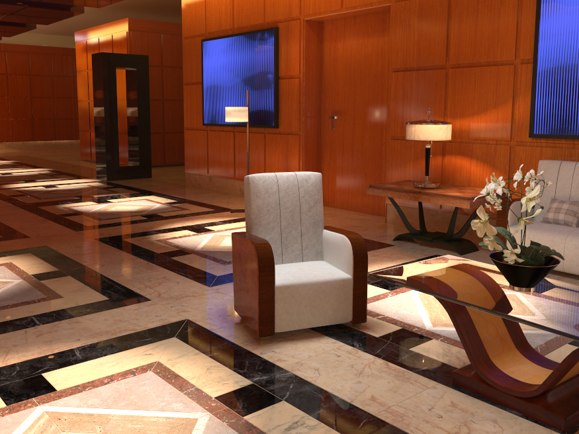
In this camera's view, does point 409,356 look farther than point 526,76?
No

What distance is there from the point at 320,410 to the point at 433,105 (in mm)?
4577

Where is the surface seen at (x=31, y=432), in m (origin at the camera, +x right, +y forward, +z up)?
(-1.12, 2.57, -0.93)

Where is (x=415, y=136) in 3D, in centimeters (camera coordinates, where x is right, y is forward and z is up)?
(125, 579, 80)

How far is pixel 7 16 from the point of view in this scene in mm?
11732

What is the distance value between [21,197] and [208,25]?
13.6ft

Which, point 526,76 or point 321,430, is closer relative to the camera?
point 321,430

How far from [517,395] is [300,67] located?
6181 millimetres

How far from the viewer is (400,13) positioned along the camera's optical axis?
22.1 ft

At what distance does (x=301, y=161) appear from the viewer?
8351 millimetres

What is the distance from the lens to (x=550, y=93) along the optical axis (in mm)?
5488

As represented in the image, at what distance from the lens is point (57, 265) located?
527 cm

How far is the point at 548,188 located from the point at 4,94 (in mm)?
20146

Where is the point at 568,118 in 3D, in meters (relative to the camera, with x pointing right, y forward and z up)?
(2.57, 5.40, 0.91)

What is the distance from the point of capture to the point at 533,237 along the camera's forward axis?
508cm

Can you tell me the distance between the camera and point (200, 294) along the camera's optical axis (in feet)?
14.7

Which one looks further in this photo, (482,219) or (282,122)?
(282,122)

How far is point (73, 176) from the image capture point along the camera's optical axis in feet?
40.2

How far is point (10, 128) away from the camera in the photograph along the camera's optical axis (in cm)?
2093

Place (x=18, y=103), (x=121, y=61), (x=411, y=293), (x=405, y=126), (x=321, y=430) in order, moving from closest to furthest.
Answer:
(x=321, y=430), (x=411, y=293), (x=405, y=126), (x=121, y=61), (x=18, y=103)

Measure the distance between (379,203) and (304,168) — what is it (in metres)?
1.24

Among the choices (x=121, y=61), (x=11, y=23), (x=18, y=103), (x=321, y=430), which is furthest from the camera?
(x=18, y=103)

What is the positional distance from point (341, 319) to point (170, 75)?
11711mm
